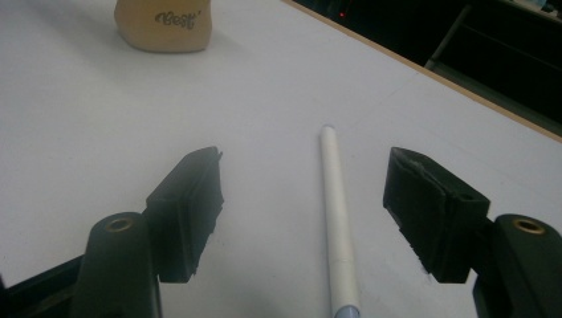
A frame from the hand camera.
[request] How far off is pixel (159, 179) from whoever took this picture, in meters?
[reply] 0.162
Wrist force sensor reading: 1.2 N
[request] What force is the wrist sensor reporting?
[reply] 1.2 N
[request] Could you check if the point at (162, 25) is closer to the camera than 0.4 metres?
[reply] Yes.
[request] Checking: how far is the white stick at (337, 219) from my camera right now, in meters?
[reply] 0.161
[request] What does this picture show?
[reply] A robot gripper's two dark fingers are over a white surface with a thin white stick between them and a tan object with dark lettering farther back.
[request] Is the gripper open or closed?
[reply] Open
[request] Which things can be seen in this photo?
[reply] Gripper fingers, white stick, tan object with lettering, white surface
